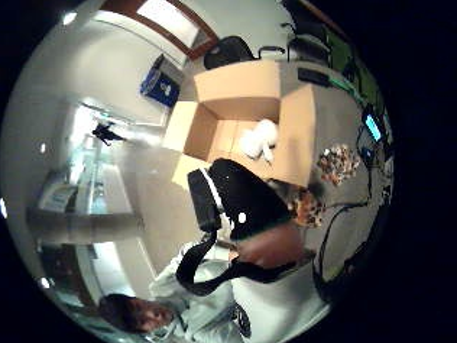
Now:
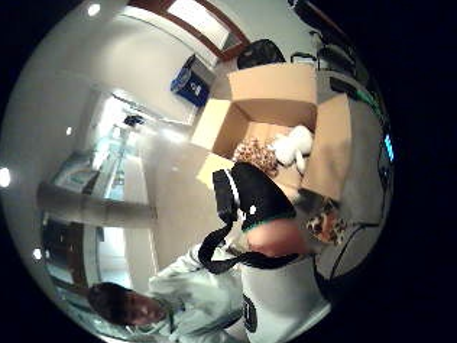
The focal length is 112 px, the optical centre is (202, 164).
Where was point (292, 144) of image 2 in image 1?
[258, 137]
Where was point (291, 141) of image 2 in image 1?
[257, 134]
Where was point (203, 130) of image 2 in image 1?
[173, 133]
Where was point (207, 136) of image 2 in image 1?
[177, 138]
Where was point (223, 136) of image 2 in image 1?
[192, 137]
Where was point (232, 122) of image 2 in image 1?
[200, 122]
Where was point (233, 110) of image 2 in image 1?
[201, 111]
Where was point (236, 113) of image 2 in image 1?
[204, 113]
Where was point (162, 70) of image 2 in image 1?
[131, 72]
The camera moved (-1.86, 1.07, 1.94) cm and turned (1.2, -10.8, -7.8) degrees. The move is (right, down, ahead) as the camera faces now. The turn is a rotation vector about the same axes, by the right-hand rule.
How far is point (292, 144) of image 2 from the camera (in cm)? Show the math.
Same point in image 1: (258, 137)
Lens distortion: too large to triangulate
Estimated depth ≈ 27.1 cm
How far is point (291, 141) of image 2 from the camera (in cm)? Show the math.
Same point in image 1: (257, 134)
Lens distortion: too large to triangulate
Estimated depth ≈ 27.5 cm
